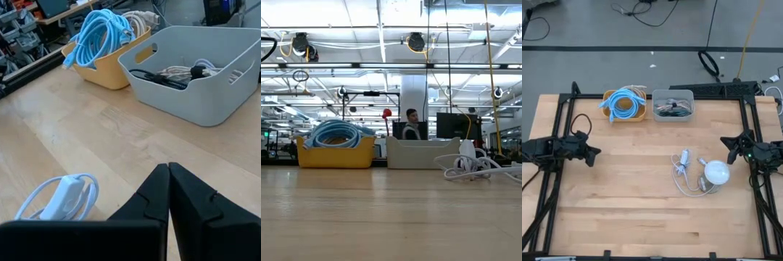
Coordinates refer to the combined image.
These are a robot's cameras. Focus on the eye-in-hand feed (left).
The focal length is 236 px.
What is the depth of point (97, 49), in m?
0.542
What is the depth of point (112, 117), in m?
0.415
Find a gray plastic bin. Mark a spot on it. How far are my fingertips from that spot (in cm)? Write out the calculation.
Where the fingertips would meet: at (166, 172), depth ≈ 10.9 cm
Gray plastic bin: at (215, 94), depth ≈ 28.3 cm
Ahead = object depth − fingertip depth = 28.3 − 10.9 = 17.4 cm
Right of the fingertips ≈ 7.6 cm
Down from the fingertips ≈ -6.4 cm
Total distance = √(ahead² + right² + down²) = √(17.4² + 7.6² + (-6.4)²) = 20.0 cm
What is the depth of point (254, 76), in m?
0.322
